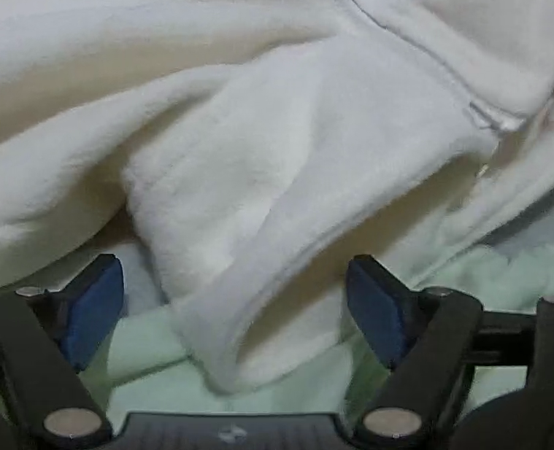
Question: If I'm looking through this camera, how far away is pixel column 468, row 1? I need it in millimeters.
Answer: approx. 169mm

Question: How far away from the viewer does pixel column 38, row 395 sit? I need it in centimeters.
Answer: approx. 6.7cm

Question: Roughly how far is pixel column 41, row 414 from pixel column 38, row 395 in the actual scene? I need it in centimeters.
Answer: approx. 0.4cm

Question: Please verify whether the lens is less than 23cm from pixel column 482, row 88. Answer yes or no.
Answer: yes

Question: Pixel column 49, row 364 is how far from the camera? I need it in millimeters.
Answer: approx. 75mm

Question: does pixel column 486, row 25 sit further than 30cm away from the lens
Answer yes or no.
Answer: no

